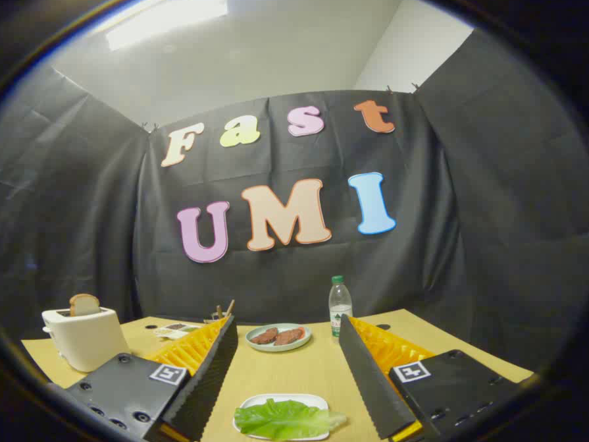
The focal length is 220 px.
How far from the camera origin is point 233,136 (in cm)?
110.9

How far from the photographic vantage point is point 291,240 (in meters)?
0.950

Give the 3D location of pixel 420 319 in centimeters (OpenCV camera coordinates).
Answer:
(43.7, 38.0, 57.5)

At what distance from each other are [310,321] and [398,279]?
439 mm

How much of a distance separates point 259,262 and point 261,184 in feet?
1.396

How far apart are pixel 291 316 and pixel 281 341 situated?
332mm

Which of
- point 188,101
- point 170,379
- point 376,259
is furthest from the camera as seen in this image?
point 188,101

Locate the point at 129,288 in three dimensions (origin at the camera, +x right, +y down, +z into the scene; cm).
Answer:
(-89.6, 40.1, 86.1)

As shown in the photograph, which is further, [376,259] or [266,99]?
[266,99]

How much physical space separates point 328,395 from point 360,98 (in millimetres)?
1540

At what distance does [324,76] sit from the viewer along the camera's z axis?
1696 mm

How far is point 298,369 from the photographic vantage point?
39.3cm

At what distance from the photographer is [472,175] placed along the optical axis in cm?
74.9

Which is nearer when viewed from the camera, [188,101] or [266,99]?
[266,99]

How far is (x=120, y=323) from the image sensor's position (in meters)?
0.693

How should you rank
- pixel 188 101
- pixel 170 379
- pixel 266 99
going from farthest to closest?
pixel 188 101, pixel 266 99, pixel 170 379

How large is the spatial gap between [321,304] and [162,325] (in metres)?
0.723

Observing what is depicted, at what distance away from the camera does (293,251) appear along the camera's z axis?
0.936 m

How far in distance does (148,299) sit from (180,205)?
2.054ft

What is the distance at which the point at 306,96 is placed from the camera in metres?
1.126

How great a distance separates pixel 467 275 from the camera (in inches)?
29.73

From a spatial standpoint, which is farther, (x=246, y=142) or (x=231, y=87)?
(x=231, y=87)

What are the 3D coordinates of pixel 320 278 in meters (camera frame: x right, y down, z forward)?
(0.112, 0.283, 0.898)
